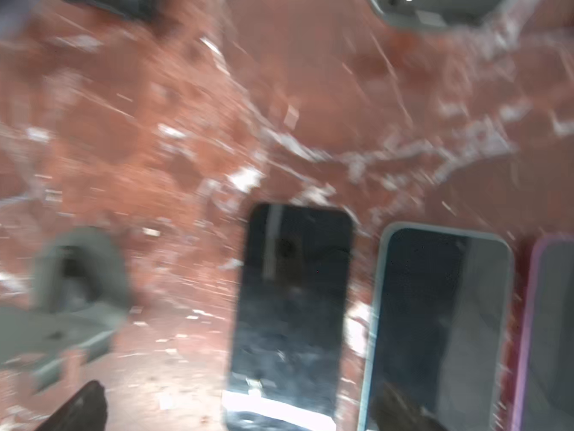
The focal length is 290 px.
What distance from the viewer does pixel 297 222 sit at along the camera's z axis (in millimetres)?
196

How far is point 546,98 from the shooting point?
21.8 cm

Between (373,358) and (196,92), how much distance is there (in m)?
0.21

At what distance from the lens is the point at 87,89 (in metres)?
0.21

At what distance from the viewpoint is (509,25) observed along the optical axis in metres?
0.22

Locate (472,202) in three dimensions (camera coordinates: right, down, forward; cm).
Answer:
(11.5, -0.7, 20.9)

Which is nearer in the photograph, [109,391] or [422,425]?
[422,425]

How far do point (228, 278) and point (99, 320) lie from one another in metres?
0.10

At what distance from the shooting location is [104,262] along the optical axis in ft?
0.63

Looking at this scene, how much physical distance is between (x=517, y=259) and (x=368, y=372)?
112mm

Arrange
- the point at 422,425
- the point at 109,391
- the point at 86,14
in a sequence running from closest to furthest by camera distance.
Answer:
the point at 422,425 → the point at 109,391 → the point at 86,14

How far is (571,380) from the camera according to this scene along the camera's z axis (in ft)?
0.63

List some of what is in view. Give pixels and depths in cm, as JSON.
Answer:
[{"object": "empty grey stand", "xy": [78, 278], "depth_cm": 18.5}]

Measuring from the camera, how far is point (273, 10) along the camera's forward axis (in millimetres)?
221

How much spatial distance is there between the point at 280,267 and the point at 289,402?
0.271 feet

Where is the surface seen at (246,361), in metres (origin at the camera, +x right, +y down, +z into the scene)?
(-0.028, 0.091, 0.187)

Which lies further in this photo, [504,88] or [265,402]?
[504,88]

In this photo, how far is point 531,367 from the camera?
191 mm
